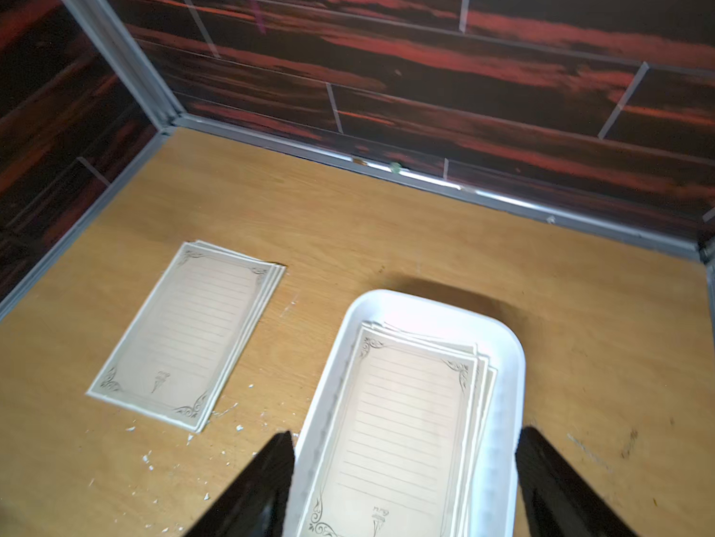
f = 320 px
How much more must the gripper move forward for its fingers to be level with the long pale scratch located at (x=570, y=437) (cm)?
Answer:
23.0 centimeters
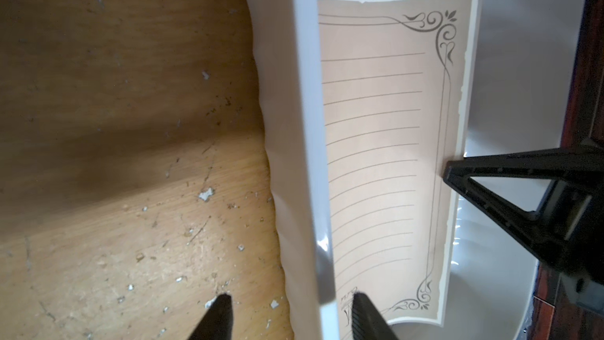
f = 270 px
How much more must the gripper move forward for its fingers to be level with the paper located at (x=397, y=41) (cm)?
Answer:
12.5 centimeters
